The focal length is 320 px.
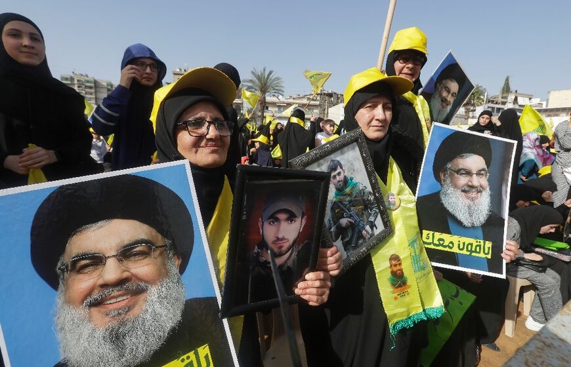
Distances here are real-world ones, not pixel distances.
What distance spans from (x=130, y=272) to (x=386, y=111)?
1.58 metres

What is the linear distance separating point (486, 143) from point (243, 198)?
1783 mm

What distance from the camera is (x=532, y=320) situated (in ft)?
12.2

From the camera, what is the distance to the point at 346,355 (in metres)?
1.81

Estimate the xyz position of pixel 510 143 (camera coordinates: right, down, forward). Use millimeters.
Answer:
(1434, -257, 2016)

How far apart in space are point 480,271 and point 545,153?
7.16 meters

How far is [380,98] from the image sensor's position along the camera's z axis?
6.07 feet

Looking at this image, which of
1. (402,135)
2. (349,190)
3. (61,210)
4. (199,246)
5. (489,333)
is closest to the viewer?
(61,210)

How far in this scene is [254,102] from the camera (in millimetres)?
9109

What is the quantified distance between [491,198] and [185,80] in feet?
6.29

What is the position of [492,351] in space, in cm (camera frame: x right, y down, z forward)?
(218, 177, 332)

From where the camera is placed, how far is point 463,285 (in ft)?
10.9

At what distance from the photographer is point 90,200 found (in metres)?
0.92

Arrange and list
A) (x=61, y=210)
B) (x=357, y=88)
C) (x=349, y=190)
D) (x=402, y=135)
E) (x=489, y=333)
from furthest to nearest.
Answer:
(x=489, y=333), (x=402, y=135), (x=357, y=88), (x=349, y=190), (x=61, y=210)

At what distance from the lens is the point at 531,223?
3.68 m

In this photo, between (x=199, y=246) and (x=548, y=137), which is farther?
(x=548, y=137)

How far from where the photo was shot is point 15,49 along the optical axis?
1886 mm

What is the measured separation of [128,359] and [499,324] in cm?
395

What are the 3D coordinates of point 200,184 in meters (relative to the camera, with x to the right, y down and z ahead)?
(-0.36, 0.00, 1.35)

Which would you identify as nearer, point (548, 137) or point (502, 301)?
point (502, 301)

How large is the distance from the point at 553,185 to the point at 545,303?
250 centimetres

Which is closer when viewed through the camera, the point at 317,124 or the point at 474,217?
the point at 474,217

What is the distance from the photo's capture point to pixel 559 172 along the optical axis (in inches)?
202
